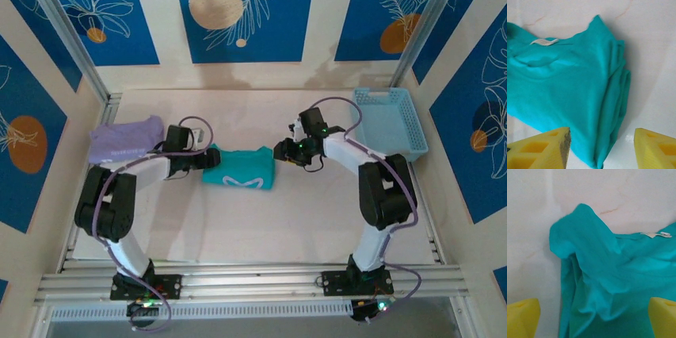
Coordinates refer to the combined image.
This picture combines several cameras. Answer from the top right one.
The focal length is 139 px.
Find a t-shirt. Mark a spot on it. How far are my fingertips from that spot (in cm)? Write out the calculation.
Where the fingertips would meet: pixel (602, 134), depth ≈ 9.4 cm
T-shirt: pixel (577, 91), depth ≈ 14.3 cm
Forward = object depth - fingertip depth = 14.3 - 9.4 = 4.9 cm
Right of the fingertips ≈ -2.5 cm
Down from the fingertips ≈ -2.6 cm
Total distance = √(forward² + right² + down²) = √(4.9² + (-2.5)² + (-2.6)²) = 6.1 cm
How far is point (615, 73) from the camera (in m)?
0.137
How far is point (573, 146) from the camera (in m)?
0.141
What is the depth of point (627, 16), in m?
0.144
